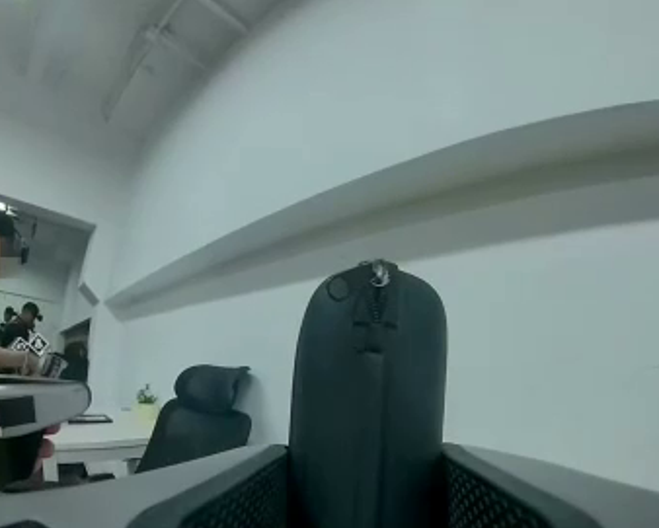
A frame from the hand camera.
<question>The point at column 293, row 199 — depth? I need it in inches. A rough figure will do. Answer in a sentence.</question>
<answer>The camera is separated from the point at column 293, row 199 by 31 in.</answer>
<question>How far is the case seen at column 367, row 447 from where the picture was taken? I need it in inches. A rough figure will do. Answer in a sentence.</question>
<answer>The camera is separated from the case seen at column 367, row 447 by 3 in.</answer>
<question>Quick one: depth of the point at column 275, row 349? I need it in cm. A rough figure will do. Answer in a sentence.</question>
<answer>The depth of the point at column 275, row 349 is 91 cm.</answer>
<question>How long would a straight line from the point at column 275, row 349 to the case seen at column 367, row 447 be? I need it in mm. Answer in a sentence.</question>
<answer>The 3D distance between the point at column 275, row 349 and the case seen at column 367, row 447 comes to 871 mm.</answer>
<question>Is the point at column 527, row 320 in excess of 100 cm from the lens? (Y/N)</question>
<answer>N</answer>
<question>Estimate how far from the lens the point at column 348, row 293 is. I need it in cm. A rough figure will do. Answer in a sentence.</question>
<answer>The camera is separated from the point at column 348, row 293 by 10 cm.</answer>
